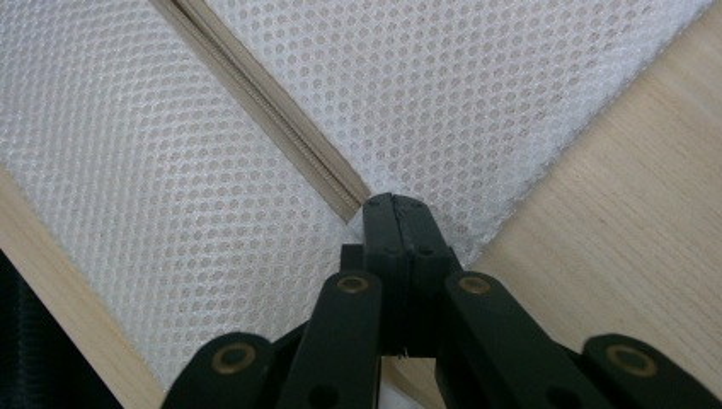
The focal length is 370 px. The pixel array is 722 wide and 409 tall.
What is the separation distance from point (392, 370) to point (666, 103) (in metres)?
0.11

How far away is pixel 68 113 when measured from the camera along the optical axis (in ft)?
0.42

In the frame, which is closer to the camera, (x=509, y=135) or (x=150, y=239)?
(x=509, y=135)

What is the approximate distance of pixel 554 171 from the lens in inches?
4.29

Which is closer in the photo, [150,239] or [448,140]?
[448,140]

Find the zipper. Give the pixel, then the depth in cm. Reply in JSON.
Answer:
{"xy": [275, 115], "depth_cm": 12.1}

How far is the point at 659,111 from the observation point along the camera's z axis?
10.7 centimetres

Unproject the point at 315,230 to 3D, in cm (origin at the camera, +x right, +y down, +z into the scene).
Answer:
(-1.2, 0.7, 10.3)

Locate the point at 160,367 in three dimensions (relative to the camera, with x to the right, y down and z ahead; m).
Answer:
(-0.064, 0.052, 0.117)

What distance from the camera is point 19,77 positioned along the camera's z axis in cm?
13.2

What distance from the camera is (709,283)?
0.10 m

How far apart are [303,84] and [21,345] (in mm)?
146

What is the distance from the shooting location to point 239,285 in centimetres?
11.5

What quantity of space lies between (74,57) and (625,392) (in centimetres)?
17.7

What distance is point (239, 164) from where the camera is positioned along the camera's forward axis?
0.12 m

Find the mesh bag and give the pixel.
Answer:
[155, 195]

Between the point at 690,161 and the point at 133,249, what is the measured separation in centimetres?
17.2

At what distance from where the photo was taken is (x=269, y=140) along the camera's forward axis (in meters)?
0.12
